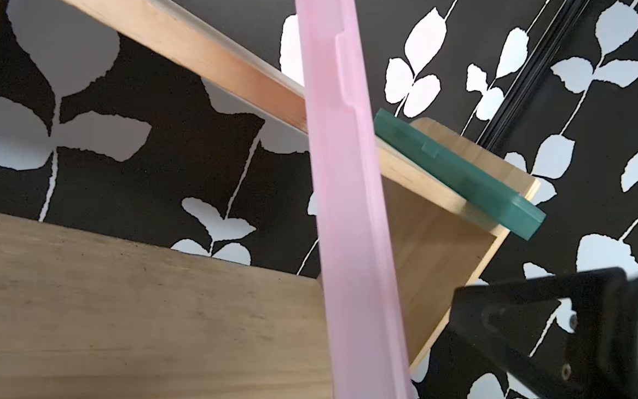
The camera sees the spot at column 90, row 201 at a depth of 48.4 cm.
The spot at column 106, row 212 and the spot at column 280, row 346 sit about 27.2 cm from each other.
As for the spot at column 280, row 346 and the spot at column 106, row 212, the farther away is the spot at column 106, row 212.
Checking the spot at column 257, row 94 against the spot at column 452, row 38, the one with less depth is the spot at column 257, row 94.
